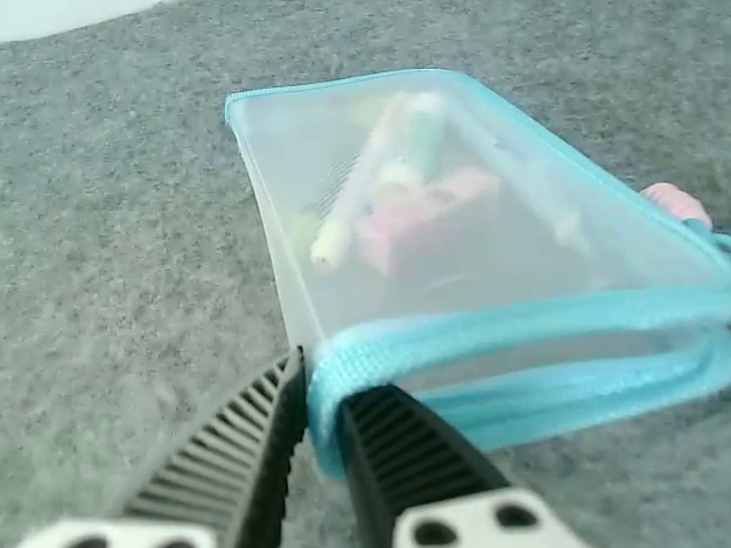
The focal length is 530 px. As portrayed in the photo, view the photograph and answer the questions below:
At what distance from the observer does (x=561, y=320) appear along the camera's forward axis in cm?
12.2

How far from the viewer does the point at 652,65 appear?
10.82 inches

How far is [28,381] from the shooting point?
0.687 feet

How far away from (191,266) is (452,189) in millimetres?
119

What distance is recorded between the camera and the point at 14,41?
1.128ft

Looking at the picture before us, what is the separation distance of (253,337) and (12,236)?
0.138 metres

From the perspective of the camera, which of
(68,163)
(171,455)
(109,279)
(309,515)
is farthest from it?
(68,163)

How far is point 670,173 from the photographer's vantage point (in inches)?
9.25

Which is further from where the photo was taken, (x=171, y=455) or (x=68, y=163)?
(x=68, y=163)

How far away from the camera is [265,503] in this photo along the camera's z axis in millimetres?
87

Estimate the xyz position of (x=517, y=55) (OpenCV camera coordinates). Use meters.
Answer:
(0.084, -0.121, 0.293)

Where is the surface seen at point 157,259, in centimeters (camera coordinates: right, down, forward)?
(-9.3, -0.7, 23.7)

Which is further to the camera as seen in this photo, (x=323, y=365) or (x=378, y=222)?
(x=378, y=222)

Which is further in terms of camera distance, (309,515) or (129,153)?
(129,153)

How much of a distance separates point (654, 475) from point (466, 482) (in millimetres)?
123

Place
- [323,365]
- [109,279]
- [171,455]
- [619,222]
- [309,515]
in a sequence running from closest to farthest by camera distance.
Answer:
[171,455]
[323,365]
[309,515]
[619,222]
[109,279]

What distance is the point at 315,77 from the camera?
300 mm

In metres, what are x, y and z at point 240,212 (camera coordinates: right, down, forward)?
(-0.059, -0.029, 0.248)

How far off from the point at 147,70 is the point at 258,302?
0.186 metres

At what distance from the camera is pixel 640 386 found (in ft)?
0.469

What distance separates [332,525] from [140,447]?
0.076 m

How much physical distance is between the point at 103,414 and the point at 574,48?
29.1 cm

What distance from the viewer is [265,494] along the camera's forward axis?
0.287ft
